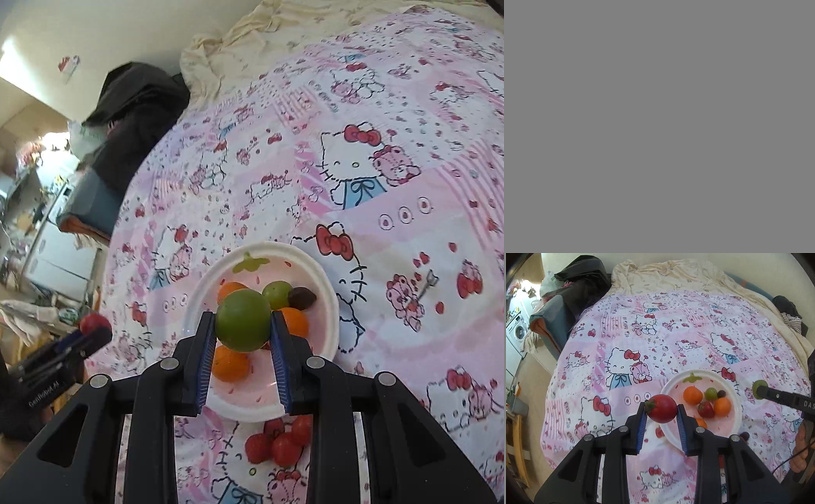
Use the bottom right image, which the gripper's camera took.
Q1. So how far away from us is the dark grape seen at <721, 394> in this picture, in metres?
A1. Depth: 0.254 m.

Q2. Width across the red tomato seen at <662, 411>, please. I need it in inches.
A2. Approximately 1.1 in.

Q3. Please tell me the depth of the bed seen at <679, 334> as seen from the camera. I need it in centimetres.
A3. 37.3 cm.

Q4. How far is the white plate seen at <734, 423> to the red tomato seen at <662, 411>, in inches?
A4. Estimated: 8.6 in.

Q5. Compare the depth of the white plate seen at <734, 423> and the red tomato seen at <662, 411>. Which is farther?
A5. My answer is the white plate.

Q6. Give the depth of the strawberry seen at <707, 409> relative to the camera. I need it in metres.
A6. 0.229 m from the camera.

